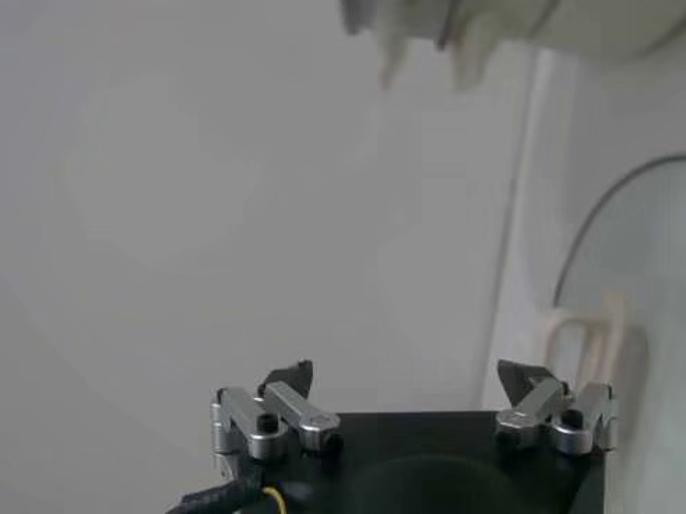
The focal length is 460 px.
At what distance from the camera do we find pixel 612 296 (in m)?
0.32

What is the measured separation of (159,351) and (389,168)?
41.4 centimetres

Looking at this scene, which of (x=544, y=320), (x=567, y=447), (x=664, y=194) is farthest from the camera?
(x=544, y=320)

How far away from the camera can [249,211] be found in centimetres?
63.8

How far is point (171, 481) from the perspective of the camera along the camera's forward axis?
2.316 feet

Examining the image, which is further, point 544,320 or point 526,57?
point 526,57

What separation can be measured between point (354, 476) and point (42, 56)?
68.9cm

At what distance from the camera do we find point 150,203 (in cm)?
64.1

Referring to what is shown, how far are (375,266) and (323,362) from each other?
160mm

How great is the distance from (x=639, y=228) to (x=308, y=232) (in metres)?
0.42

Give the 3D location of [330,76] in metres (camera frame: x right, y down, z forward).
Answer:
(-0.015, -0.235, 0.605)

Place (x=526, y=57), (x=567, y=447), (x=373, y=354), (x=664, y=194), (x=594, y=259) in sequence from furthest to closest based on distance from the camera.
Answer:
(x=373, y=354), (x=526, y=57), (x=594, y=259), (x=664, y=194), (x=567, y=447)

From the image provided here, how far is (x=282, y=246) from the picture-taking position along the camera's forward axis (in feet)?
2.11

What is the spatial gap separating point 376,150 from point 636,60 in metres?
0.34

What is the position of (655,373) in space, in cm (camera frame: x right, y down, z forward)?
(19.2, 7.1, 26.6)

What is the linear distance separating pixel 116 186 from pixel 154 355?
0.24 metres

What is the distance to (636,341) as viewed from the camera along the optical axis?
0.29 metres

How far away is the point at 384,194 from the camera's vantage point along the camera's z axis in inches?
24.64

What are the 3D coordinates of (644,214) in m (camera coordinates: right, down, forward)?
(0.203, -0.029, 0.294)

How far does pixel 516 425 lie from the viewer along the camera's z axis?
14.6cm

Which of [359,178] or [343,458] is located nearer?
[343,458]

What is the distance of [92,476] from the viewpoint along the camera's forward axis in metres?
0.71
